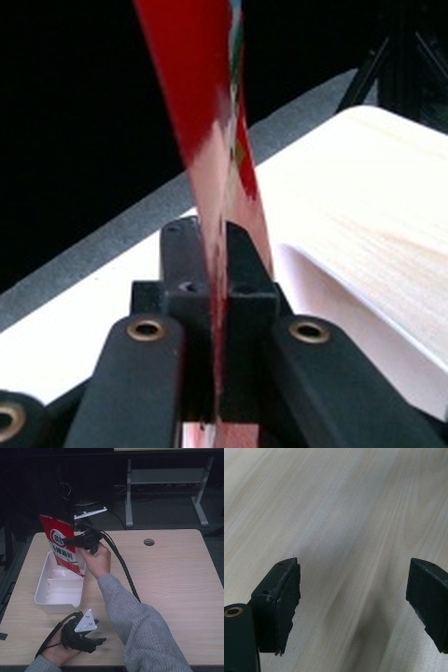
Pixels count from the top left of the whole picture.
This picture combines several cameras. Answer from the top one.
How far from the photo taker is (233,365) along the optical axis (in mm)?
78

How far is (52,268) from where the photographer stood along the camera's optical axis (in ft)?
3.65

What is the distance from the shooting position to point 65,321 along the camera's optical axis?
0.37 metres

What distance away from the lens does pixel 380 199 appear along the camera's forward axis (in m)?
0.39

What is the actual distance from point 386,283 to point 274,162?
6.20 inches

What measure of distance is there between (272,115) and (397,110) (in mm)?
352

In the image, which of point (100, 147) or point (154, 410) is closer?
point (154, 410)

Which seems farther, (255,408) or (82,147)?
(82,147)

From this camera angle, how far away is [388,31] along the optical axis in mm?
1103

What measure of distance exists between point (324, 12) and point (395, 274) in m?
1.10

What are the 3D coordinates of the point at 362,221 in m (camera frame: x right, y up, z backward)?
(0.103, 0.003, -0.375)

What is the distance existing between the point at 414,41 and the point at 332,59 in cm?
28.9

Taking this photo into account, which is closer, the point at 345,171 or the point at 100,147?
the point at 345,171

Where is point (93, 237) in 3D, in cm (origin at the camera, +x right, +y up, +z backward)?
(-32.9, -3.5, -114.8)

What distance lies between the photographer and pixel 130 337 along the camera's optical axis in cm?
6.9

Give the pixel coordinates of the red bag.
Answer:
[203, 91]

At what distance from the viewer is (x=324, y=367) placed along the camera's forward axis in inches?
2.55

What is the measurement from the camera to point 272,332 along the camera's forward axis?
0.07 metres
